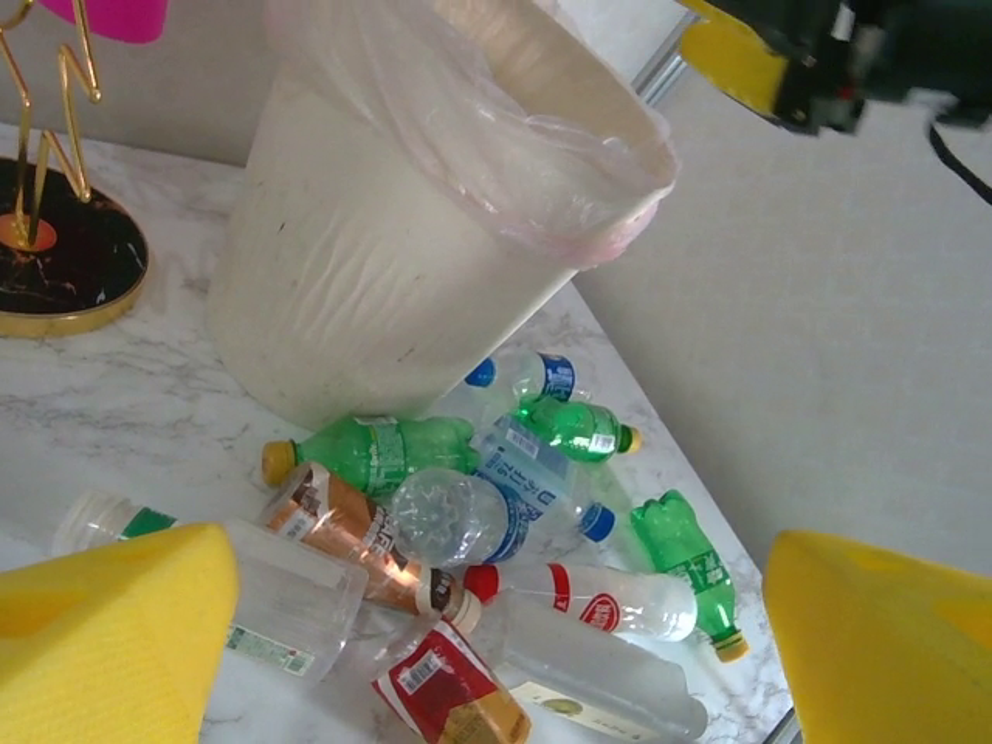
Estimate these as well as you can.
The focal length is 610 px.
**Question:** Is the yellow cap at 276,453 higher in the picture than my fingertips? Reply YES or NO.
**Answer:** YES.

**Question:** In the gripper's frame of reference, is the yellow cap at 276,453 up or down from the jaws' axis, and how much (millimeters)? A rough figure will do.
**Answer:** 181 down

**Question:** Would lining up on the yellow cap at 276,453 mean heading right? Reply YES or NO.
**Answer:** NO.

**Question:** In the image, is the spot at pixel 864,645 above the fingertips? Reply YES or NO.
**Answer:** NO.

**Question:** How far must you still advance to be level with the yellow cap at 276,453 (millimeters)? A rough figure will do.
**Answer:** 261

